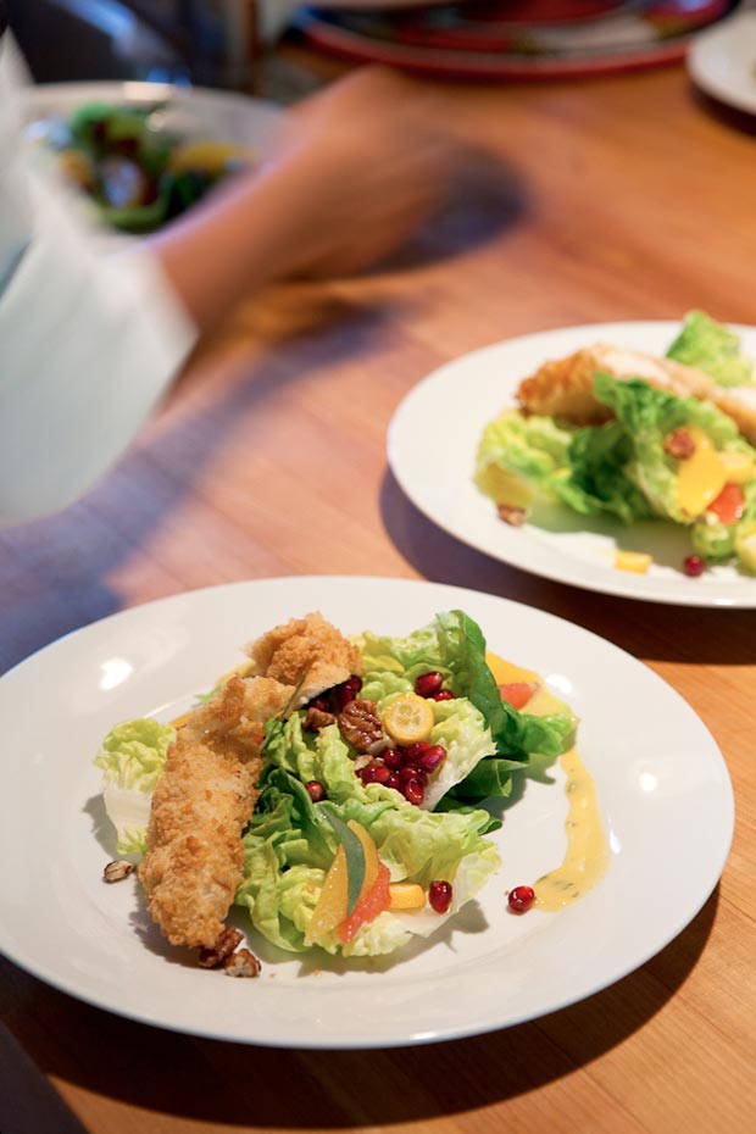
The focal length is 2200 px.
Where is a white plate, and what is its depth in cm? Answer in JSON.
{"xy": [174, 116], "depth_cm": 152.8}
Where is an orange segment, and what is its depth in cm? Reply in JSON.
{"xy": [340, 893], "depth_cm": 84.5}
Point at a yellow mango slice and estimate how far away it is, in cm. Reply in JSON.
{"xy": [700, 476], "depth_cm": 109.9}
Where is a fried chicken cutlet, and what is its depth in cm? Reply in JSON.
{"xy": [227, 777], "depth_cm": 89.4}
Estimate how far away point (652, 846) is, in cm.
87.4
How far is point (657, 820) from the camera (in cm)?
88.8
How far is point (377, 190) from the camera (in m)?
1.496
